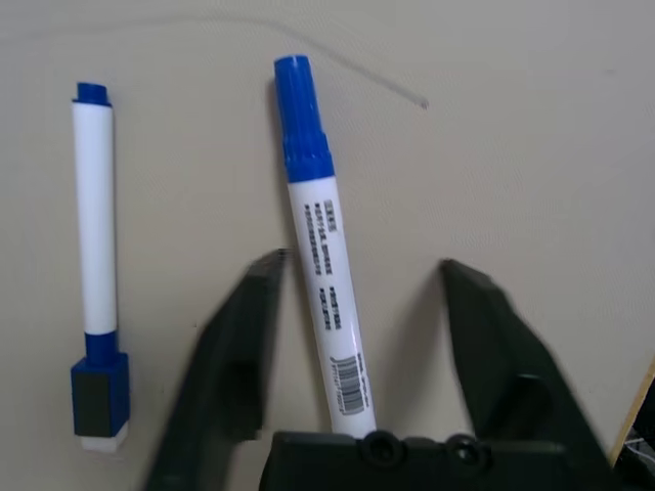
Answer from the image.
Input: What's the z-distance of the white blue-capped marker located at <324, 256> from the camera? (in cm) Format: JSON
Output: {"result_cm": 12.0}
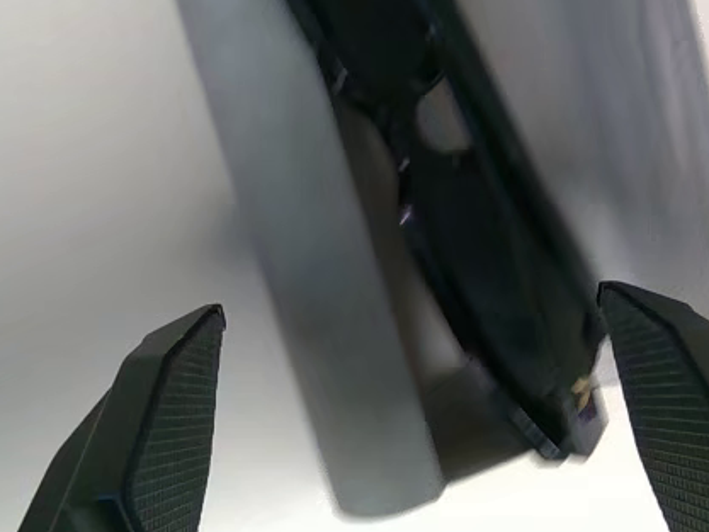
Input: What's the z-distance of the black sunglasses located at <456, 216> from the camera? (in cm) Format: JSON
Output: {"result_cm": 11.7}
